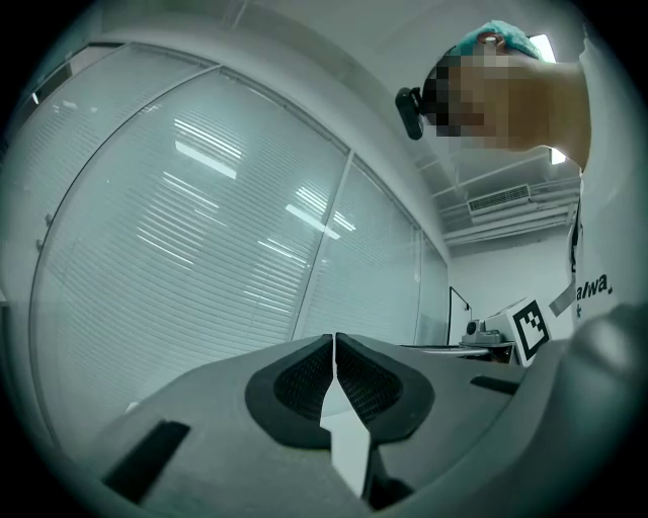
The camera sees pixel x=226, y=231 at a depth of 0.475 metres.
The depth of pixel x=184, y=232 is 0.388 metres.
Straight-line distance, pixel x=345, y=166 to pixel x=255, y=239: 0.730 metres.
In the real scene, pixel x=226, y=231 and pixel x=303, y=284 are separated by 0.359 metres, point to point.
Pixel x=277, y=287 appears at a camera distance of 0.561 metres.
